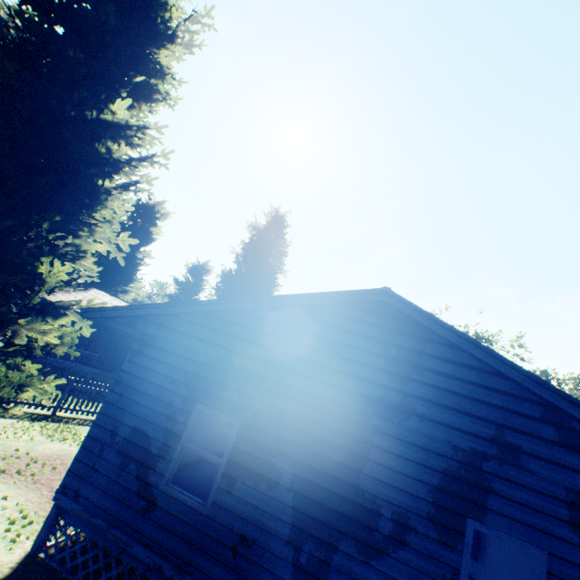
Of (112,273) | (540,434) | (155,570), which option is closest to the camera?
(540,434)

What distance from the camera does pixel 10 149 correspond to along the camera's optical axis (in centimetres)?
640

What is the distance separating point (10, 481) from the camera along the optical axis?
7.25m

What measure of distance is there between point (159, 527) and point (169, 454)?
1.15 meters

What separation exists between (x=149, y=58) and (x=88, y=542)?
1275 centimetres

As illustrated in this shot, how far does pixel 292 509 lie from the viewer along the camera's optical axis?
16.2ft

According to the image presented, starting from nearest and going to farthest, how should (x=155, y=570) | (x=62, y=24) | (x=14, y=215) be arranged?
(x=155, y=570)
(x=14, y=215)
(x=62, y=24)

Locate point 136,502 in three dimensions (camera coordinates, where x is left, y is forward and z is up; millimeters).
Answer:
(2878, 5434, -3982)

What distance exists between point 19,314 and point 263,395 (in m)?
6.28

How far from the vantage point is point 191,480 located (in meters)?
8.79

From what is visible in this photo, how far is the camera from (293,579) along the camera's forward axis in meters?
4.58

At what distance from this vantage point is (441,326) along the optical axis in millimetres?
5121

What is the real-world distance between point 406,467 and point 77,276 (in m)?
9.59

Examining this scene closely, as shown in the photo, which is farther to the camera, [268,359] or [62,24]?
[62,24]

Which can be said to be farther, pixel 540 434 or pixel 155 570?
pixel 155 570

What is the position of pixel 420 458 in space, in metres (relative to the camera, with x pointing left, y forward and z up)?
(-2.20, 4.88, -2.83)

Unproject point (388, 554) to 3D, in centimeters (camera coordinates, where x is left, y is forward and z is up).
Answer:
(-152, 448, -408)

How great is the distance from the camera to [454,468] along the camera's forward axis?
4738 mm

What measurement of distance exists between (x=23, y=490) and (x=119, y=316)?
16.7 ft

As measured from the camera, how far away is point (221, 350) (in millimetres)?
6293

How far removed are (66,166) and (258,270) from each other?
28.4 metres

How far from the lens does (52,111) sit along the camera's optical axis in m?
6.55

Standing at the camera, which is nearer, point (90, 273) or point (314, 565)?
point (314, 565)
